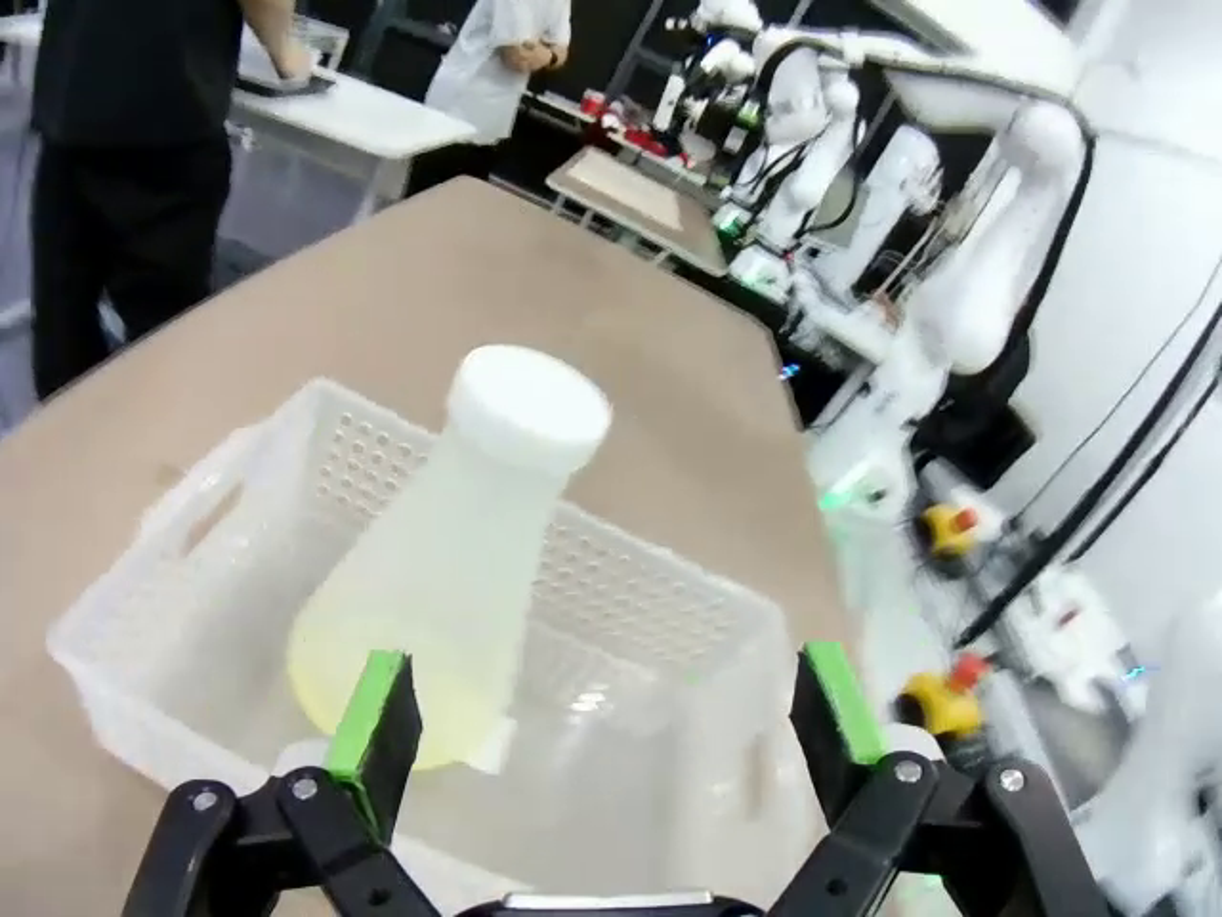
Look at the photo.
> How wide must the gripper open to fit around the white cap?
50 millimeters
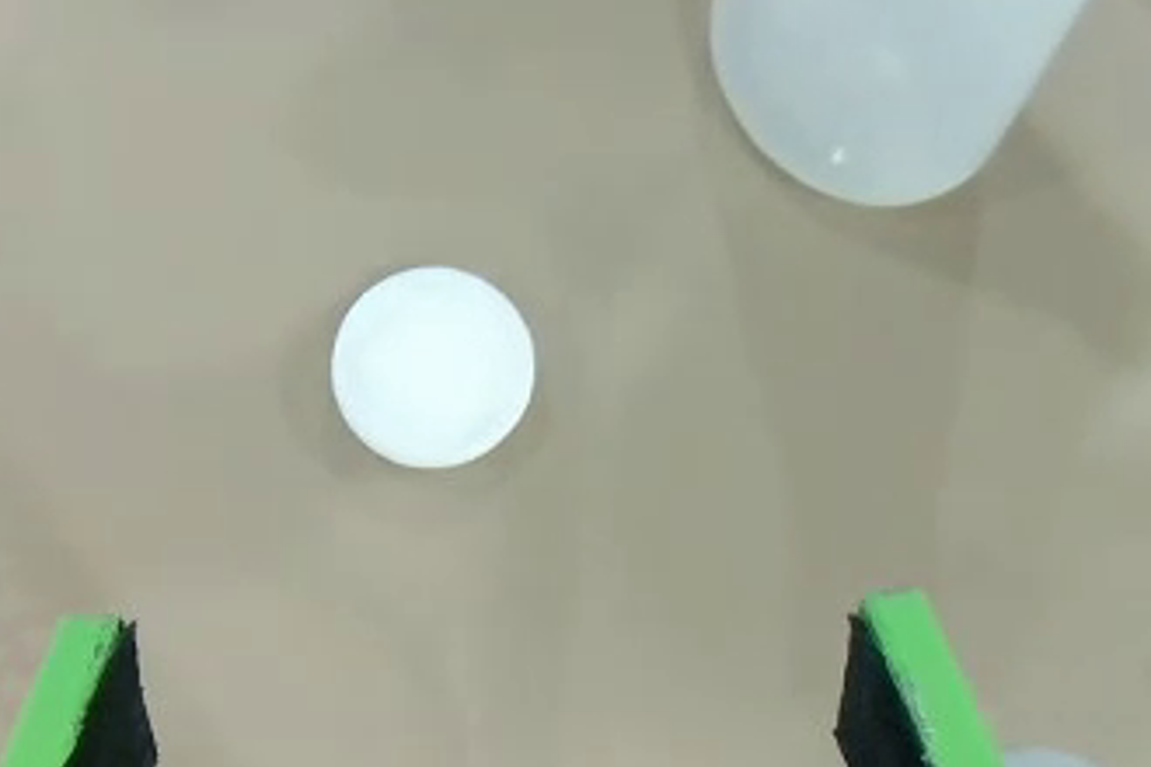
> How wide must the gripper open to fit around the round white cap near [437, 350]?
55 millimeters
